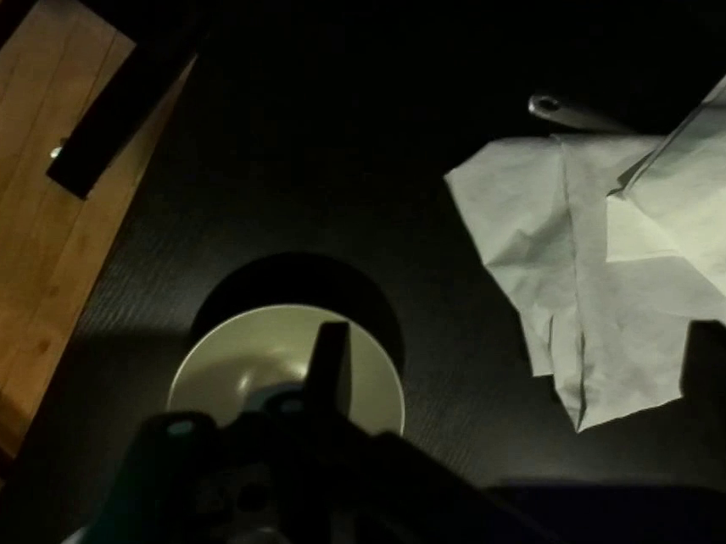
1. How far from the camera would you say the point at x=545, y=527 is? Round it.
8 cm
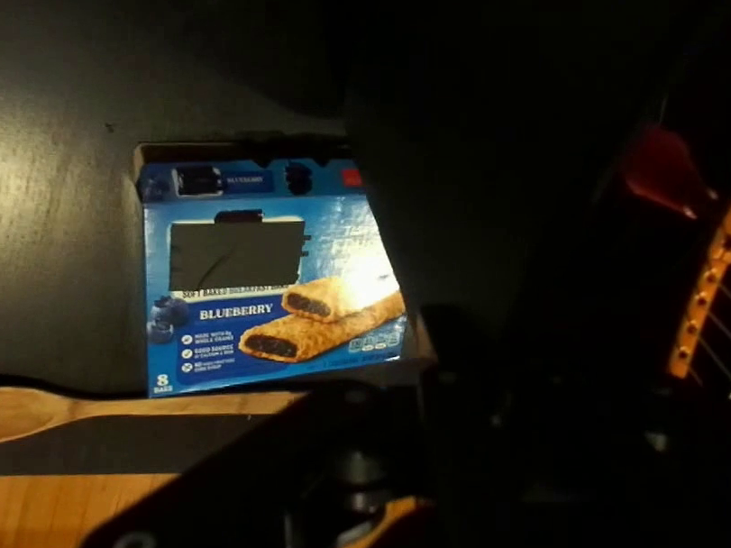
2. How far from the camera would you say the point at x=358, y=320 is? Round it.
49 cm
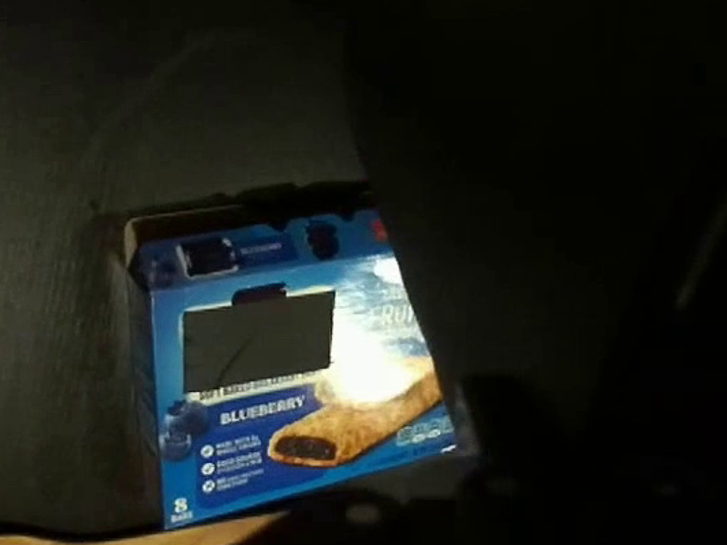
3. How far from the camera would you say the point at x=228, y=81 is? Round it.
52 cm
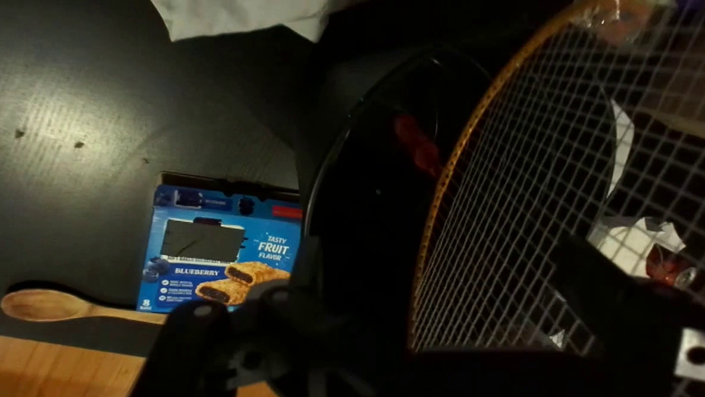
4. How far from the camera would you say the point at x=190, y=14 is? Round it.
43 cm
